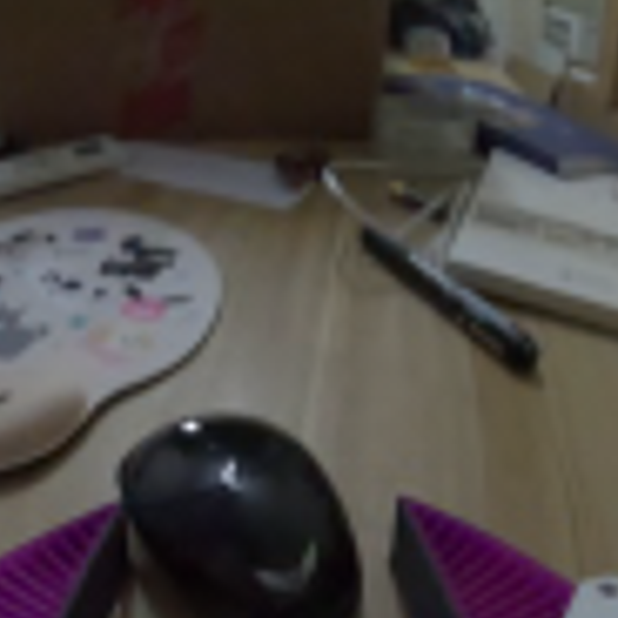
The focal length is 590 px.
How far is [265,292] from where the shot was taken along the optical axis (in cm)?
33.8

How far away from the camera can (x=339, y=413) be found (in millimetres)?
259

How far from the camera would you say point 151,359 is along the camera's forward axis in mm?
276

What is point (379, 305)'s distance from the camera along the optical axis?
1.083 ft

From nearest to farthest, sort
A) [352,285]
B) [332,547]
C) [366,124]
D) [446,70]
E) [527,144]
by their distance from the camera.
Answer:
[332,547] → [352,285] → [527,144] → [366,124] → [446,70]

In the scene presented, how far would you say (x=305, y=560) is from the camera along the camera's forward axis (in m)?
0.160

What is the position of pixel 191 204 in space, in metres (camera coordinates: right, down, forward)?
(-0.088, -0.079, 0.434)

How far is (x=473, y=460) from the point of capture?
0.775 ft

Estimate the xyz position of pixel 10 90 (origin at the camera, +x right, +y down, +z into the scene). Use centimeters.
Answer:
(-30.5, -22.6, 52.1)

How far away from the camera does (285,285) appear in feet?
1.127

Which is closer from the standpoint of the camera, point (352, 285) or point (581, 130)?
point (352, 285)

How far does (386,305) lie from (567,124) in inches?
17.04

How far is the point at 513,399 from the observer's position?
26.9 centimetres

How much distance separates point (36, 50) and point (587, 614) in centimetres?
60.6

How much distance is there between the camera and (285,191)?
45.4cm

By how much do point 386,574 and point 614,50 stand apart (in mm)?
2124

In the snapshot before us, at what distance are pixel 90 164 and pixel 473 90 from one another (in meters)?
0.473

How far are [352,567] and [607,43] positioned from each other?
2289 millimetres

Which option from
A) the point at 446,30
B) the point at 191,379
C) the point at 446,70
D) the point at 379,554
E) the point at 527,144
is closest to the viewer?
the point at 379,554

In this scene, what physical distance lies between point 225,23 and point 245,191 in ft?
0.580

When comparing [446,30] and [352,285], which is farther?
[446,30]

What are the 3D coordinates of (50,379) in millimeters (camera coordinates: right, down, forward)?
(-113, 32, 241)

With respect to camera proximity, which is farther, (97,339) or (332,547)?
(97,339)
